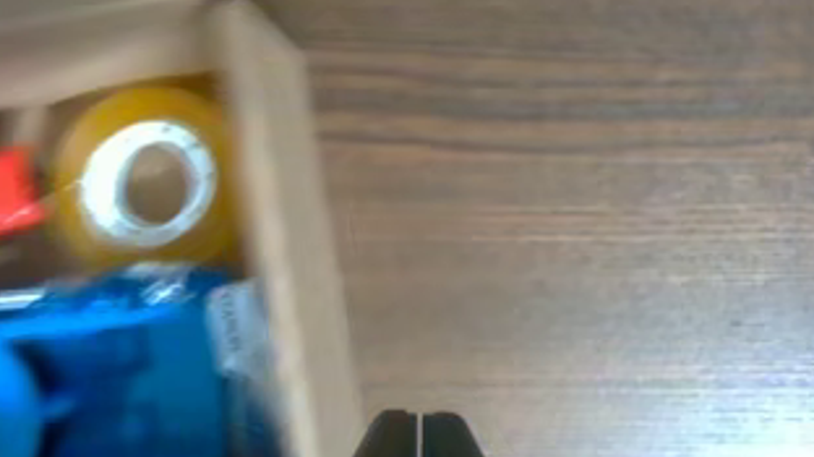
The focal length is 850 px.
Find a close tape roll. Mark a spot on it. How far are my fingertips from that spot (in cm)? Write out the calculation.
Where the fingertips would meet: at (421, 449), depth ≈ 9.5 cm
Close tape roll: at (144, 163), depth ≈ 24.5 cm
Ahead = object depth - fingertip depth = 24.5 - 9.5 = 15.0 cm
Right of the fingertips ≈ -8.0 cm
Down from the fingertips ≈ -2.7 cm
Total distance = sqrt(ahead^2 + right^2 + down^2) = sqrt(15.0^2 + (-8.0)^2 + (-2.7)^2) = 17.2 cm
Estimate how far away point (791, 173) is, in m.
0.26
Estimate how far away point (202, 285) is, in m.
0.24
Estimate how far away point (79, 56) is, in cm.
19.2
